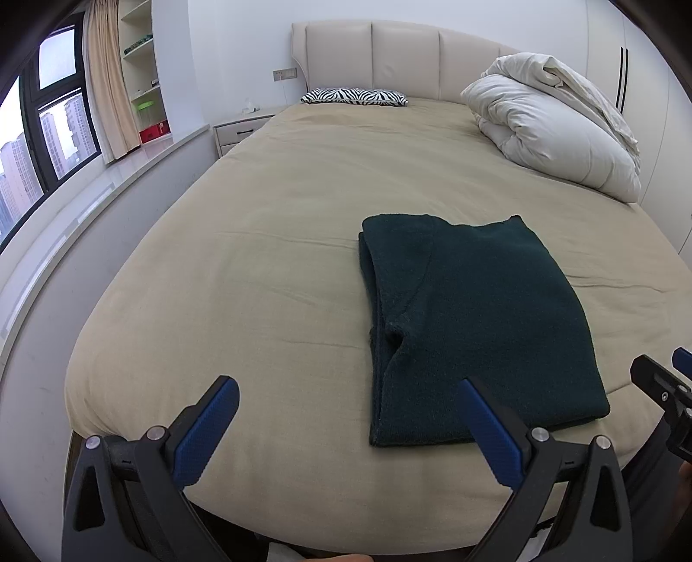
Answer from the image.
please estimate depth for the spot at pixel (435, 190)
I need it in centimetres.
42 cm
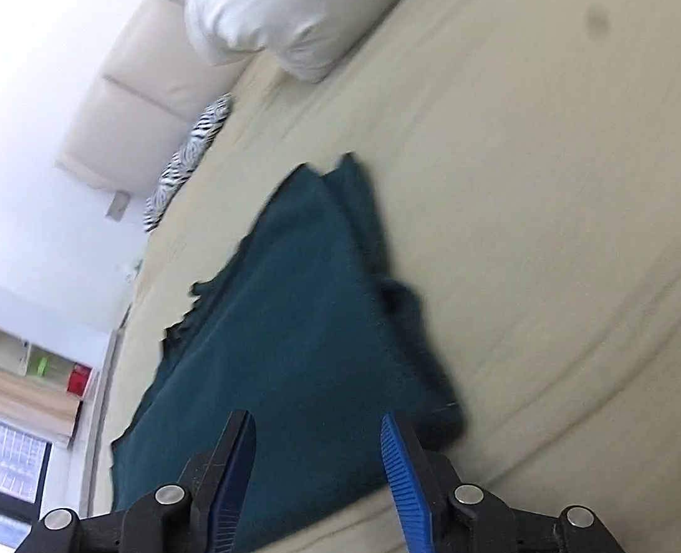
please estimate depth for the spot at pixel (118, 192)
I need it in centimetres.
171 cm
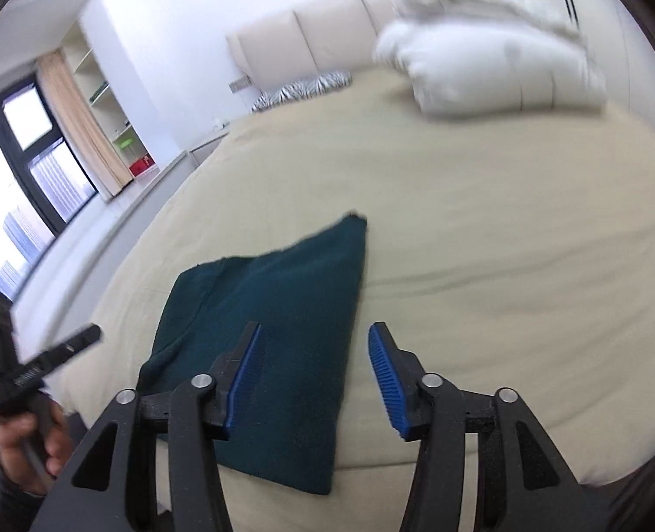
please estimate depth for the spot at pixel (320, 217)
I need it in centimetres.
42 cm
